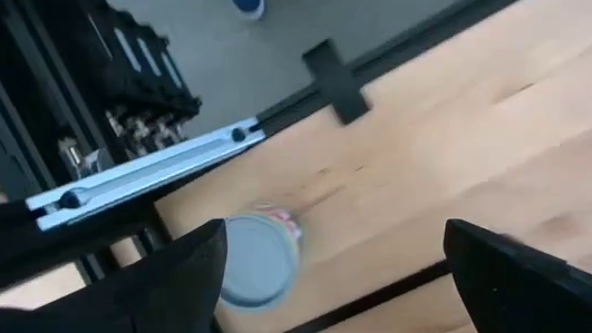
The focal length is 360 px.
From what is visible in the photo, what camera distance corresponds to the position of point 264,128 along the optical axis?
0.931 ft

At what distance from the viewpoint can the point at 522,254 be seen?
0.08m

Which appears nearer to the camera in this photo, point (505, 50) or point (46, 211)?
point (46, 211)

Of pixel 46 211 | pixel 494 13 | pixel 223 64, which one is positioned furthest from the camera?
pixel 223 64

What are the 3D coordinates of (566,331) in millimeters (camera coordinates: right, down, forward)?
(49, 30, 63)

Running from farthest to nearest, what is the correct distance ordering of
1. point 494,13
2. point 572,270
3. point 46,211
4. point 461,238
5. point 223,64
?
1. point 223,64
2. point 494,13
3. point 46,211
4. point 461,238
5. point 572,270

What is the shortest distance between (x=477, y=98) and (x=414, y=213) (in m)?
0.10

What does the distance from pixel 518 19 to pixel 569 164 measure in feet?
0.36

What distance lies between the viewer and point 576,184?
0.828 ft

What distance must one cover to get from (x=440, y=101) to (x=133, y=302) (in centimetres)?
25.3

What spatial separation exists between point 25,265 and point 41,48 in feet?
0.60

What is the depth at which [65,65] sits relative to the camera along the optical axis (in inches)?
11.11

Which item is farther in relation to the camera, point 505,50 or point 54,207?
point 505,50

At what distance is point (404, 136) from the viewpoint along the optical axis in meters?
0.27

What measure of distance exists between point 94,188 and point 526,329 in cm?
22.0

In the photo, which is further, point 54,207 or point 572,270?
point 54,207

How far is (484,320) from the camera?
8.7 centimetres

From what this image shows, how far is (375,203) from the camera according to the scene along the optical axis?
10.80 inches

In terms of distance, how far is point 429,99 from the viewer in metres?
0.26

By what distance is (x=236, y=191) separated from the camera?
289 millimetres

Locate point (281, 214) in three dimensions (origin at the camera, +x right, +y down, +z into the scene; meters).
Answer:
(-0.010, 0.035, 0.268)

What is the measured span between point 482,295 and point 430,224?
190 millimetres

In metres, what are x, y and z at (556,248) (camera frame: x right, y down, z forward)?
(0.191, 0.060, 0.257)
